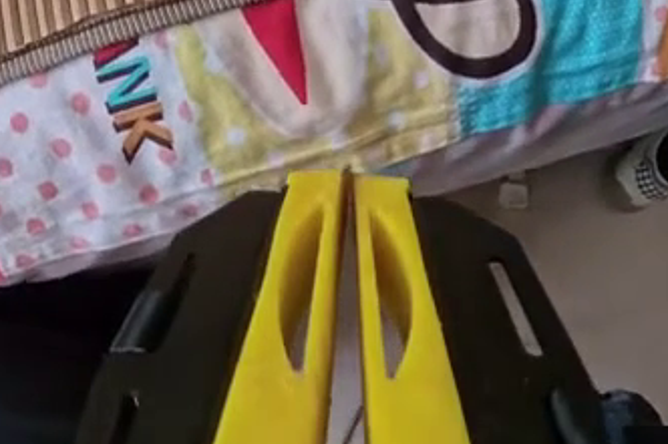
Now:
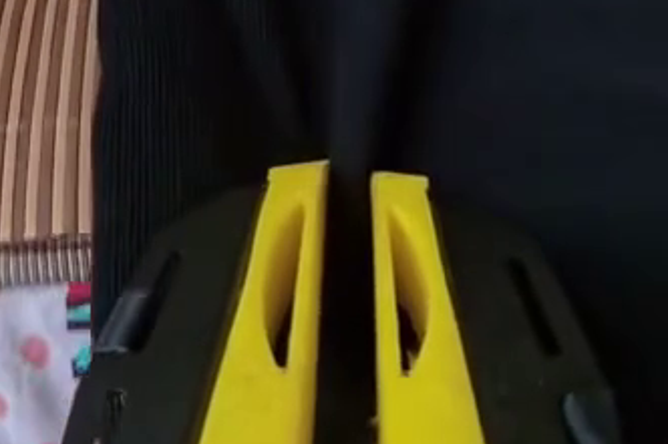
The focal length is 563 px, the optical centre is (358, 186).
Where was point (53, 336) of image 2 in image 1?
[90, 90]
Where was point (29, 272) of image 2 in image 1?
[65, 51]
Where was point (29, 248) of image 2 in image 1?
[63, 35]
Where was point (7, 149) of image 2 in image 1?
out of view
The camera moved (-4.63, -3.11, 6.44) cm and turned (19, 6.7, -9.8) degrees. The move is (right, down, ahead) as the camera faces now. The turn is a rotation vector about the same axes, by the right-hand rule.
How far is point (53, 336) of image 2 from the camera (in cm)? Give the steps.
Match in image 1: (90, 90)
Lens distortion: too large to triangulate
Estimated depth ≈ 13.8 cm
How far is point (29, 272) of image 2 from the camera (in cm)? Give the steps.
Match in image 1: (65, 51)
Lens distortion: too large to triangulate
Estimated depth ≈ 13.9 cm
